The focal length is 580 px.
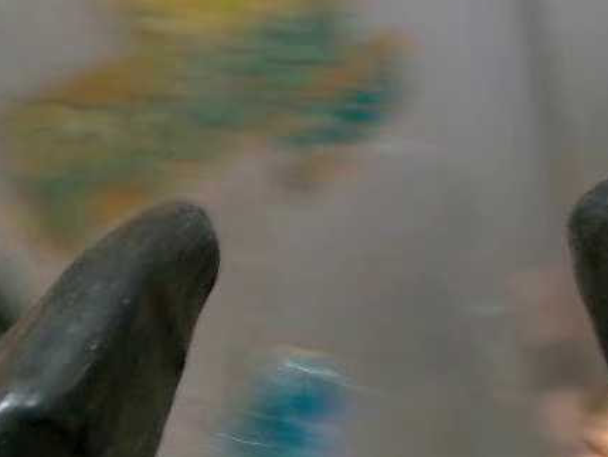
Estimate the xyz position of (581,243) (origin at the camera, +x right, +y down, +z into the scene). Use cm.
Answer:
(4.5, 0.2, 9.0)

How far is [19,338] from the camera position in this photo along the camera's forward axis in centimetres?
6.4

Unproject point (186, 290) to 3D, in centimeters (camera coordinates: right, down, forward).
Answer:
(-1.7, 0.9, 8.7)

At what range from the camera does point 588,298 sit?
0.297 ft

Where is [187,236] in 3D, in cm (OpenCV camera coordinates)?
(-1.8, 0.1, 9.1)

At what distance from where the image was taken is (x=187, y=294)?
87 mm

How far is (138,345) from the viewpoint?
0.07 meters

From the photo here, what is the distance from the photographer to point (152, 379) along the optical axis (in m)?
0.07

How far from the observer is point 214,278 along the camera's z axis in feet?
0.34

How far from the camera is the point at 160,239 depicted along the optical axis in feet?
0.28

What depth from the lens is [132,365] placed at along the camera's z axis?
0.233 feet

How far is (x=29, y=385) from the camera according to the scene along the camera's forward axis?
6.0 centimetres
